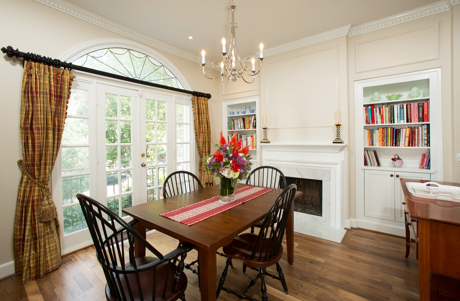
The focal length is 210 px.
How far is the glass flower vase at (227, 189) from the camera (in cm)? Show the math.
Edge pixels: (226, 177), (226, 202)
Physical size ≈ 22.2 cm
Size in pixels = 202 - 177 = 25 px
Distance = focal length × physical size / size in pixels = 210 × 22.2 / 25 = 186.5 cm
